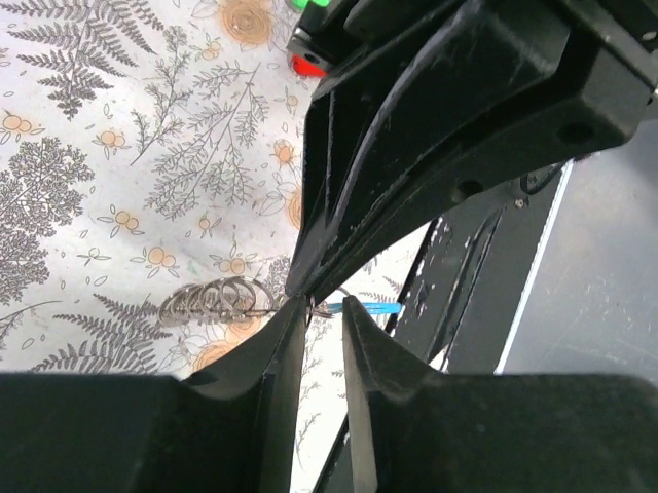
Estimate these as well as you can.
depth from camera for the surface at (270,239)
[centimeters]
32.7cm
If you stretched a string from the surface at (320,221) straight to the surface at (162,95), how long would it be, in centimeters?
23.2cm
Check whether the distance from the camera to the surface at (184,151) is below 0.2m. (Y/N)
N
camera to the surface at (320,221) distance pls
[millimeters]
148mm
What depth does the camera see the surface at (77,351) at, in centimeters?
27.4cm
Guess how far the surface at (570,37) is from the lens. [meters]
0.082m
